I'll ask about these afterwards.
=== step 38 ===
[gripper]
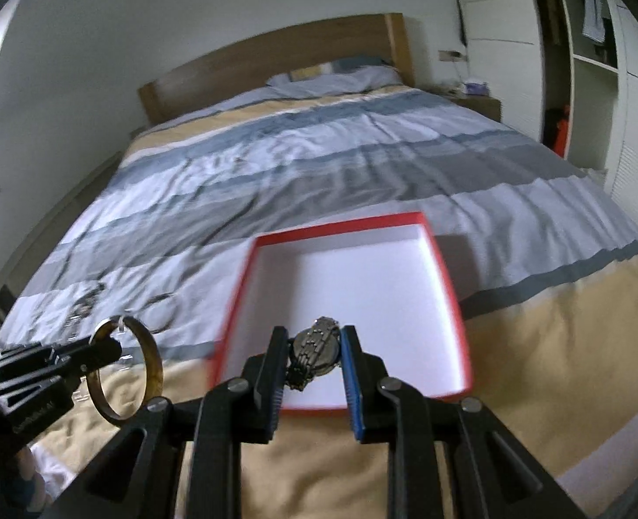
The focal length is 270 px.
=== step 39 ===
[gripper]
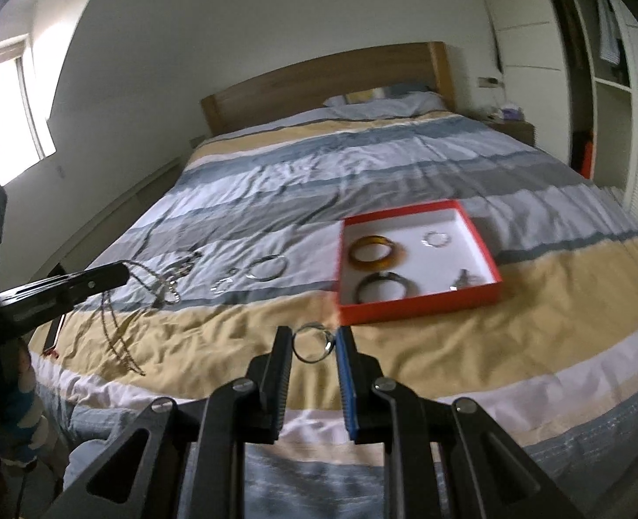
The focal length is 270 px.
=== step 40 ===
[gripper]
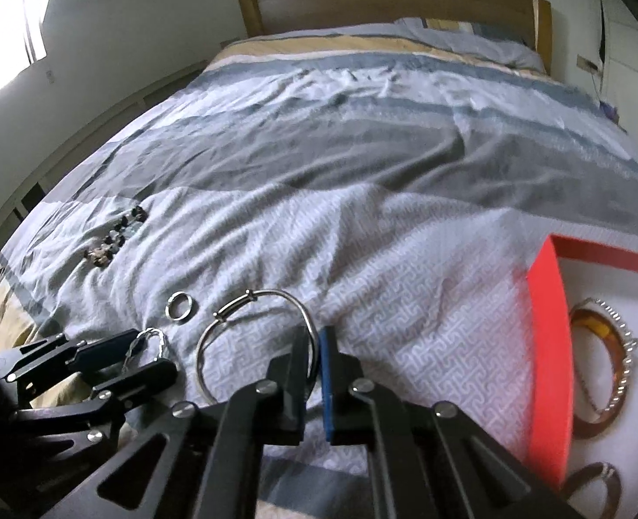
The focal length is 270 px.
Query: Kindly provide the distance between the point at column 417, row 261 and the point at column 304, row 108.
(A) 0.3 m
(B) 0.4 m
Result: (A) 0.3 m
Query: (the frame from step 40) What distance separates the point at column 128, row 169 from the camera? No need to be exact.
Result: 0.3 m
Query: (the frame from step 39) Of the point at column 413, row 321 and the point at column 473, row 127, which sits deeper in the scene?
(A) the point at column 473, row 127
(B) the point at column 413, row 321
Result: (A) the point at column 473, row 127
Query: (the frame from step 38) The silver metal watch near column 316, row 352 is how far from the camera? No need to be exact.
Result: 0.1 m
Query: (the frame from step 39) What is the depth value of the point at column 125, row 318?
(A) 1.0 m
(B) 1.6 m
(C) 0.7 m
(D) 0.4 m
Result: (D) 0.4 m
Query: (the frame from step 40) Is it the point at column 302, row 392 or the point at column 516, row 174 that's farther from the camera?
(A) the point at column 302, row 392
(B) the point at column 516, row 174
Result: (B) the point at column 516, row 174
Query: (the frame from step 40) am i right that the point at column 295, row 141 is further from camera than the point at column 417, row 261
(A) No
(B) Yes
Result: (B) Yes
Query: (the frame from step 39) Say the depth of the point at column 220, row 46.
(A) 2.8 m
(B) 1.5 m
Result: (B) 1.5 m
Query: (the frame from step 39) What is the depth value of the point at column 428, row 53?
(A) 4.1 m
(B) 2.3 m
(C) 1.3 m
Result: (C) 1.3 m
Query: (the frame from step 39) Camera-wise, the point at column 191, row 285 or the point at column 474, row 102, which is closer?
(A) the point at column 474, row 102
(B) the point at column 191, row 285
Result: (B) the point at column 191, row 285
